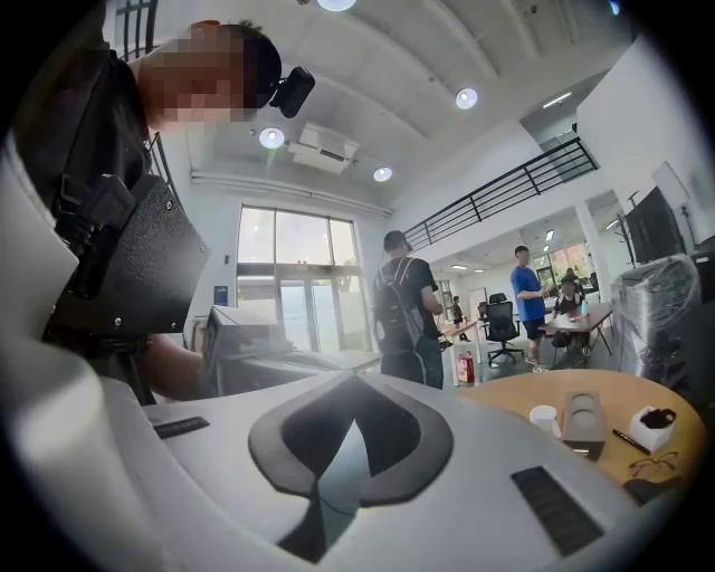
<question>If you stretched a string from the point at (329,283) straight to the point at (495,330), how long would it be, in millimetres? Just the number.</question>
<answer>5497</answer>
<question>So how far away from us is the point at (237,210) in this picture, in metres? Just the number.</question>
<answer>4.475</answer>
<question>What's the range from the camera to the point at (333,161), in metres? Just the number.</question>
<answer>4.914</answer>
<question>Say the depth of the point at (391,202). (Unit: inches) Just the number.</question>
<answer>300.8</answer>
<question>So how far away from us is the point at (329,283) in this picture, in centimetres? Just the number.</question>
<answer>623.9</answer>
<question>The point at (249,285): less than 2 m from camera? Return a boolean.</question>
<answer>False</answer>
